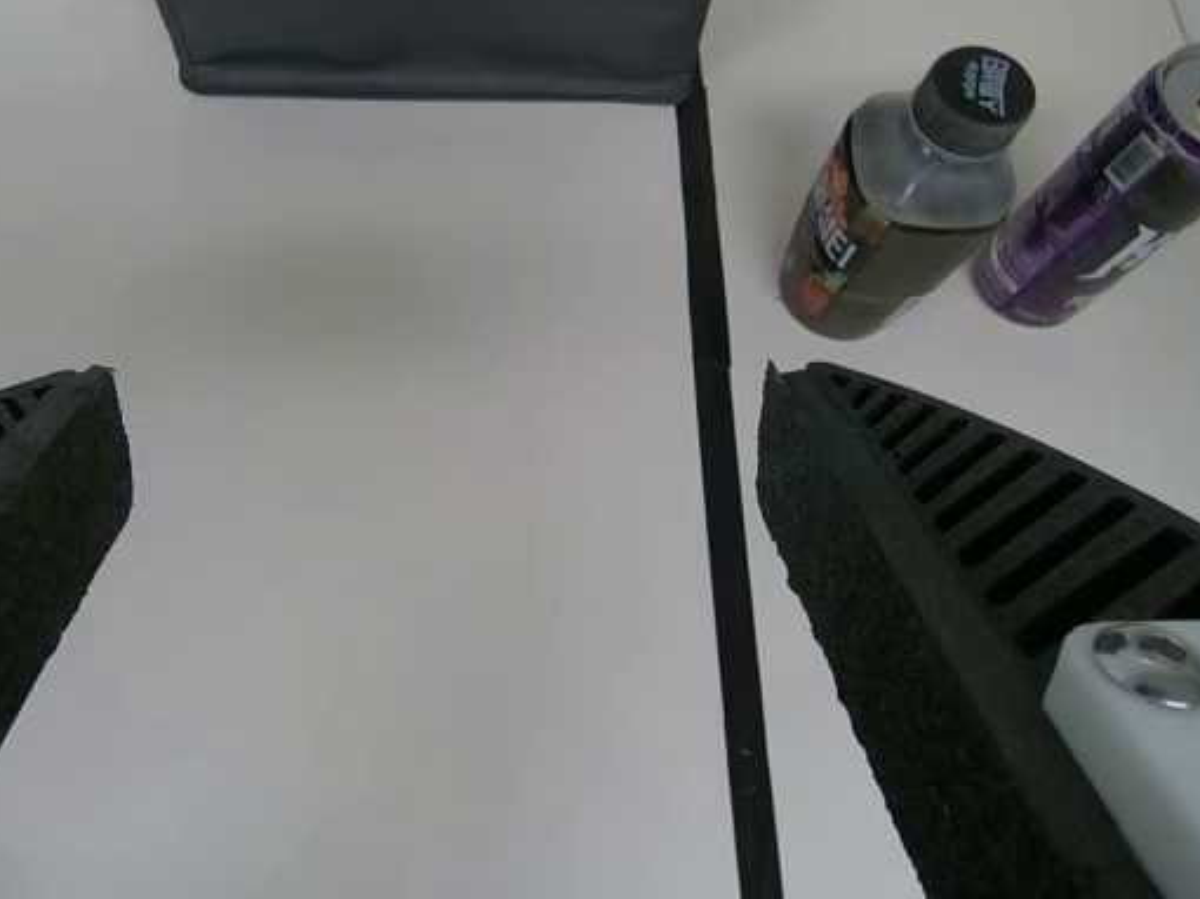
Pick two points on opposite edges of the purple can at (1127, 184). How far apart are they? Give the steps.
Real size ≈ 5.6 cm
Edges: (1086, 138), (1173, 236)
Size in the image = sqrt((1173 - 1086)^2 + (236 - 138)^2) = 131 px
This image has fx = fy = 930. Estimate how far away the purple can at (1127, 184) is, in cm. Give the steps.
Depth = focal length * real size / size in the image = 930 * 5.6 / 131 = 39.8 cm
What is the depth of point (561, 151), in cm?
53.1
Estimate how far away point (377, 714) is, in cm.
40.1
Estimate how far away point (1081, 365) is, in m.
0.480
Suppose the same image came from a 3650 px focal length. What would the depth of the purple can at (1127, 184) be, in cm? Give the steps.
Depth = focal length * real size / size in the image = 3650 * 5.6 / 131 = 156.0 cm
